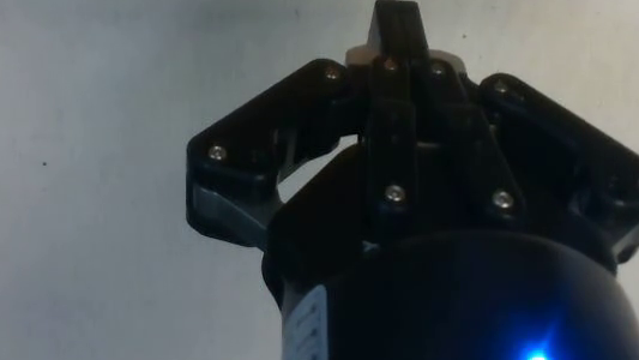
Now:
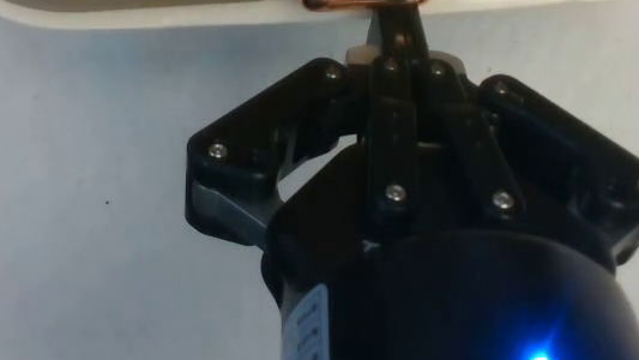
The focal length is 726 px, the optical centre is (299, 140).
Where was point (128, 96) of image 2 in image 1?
[70, 48]
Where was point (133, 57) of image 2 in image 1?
[76, 4]
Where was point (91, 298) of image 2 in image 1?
[24, 266]
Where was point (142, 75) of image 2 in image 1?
[85, 25]
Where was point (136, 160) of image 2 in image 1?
[76, 119]
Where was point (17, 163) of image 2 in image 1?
out of view
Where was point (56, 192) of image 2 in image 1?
out of view
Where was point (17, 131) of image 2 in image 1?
out of view
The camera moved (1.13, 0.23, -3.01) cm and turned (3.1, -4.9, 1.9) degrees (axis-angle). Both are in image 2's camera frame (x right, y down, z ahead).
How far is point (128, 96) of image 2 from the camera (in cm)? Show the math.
Same point in image 1: (70, 48)
Lens distortion: small
Corrected for the turn = (70, 48) rotated by (-3.1, 4.9, -1.9) degrees = (135, 96)
Disparity in x = 135 - 128 = 7 px, too small to triangulate
Depth: about 44.4 cm
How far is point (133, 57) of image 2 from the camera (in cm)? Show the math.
Same point in image 1: (76, 4)
Lens distortion: small
Corrected for the turn = (76, 4) rotated by (-3.1, 4.9, -1.9) degrees = (140, 53)
Disparity in x = 140 - 133 = 7 px, too small to triangulate
Depth: about 43.4 cm
